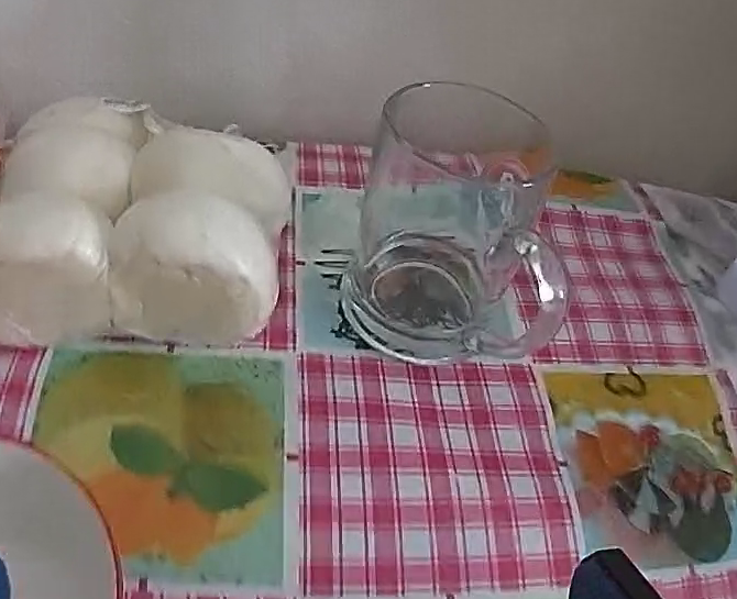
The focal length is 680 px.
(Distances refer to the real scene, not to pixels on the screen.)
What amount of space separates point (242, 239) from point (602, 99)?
0.334 meters

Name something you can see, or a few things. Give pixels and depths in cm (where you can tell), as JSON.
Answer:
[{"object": "glass mug", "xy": [449, 225]}, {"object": "red-rimmed bowl", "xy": [46, 596], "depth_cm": 18.9}]

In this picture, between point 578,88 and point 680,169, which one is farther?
point 680,169

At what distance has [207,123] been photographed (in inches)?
18.39

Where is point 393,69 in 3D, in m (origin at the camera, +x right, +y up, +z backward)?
(0.020, 0.161, -0.457)

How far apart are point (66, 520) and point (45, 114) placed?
22.8cm

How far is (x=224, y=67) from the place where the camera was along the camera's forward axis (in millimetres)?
440

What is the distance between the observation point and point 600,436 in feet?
1.060

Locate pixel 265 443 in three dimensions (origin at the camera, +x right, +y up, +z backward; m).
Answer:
(-0.044, -0.063, -0.288)

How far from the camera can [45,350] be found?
0.987 ft

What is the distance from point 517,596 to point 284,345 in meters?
0.162

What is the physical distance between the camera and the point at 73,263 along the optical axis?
0.264 m

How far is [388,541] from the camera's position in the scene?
26.7cm

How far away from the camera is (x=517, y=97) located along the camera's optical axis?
479 millimetres

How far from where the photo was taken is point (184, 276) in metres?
0.276

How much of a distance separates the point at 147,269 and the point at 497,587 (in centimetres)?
19.8

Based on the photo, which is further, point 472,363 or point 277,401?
point 472,363

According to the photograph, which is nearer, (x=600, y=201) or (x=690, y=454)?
(x=690, y=454)
